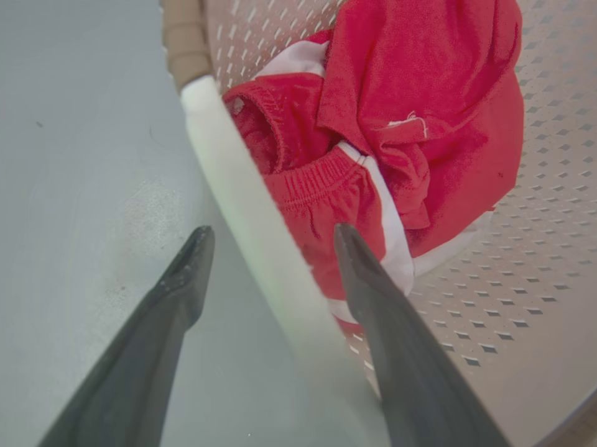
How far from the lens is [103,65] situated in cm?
22.3

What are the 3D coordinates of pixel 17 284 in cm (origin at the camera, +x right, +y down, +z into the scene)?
(-21.1, 4.6, 21.4)

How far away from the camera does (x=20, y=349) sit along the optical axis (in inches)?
8.47

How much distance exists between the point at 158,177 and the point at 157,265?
70 mm

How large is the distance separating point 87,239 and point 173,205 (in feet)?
0.227

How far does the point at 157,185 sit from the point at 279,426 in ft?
0.664

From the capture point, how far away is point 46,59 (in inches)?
8.36

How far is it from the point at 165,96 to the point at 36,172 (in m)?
0.114

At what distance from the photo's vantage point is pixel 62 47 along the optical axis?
21.5 centimetres

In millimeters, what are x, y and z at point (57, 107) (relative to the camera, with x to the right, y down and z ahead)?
(-184, -89, 217)

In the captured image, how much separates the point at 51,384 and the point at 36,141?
188mm

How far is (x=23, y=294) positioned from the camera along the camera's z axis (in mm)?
215

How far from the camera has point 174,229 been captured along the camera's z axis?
0.240 meters

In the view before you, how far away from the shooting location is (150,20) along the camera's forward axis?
0.231 metres

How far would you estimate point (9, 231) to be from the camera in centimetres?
21.2

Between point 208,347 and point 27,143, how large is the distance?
8.03 inches

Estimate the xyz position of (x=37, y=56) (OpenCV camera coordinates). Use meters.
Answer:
(-0.199, -0.127, 0.210)

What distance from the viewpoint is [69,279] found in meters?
0.223
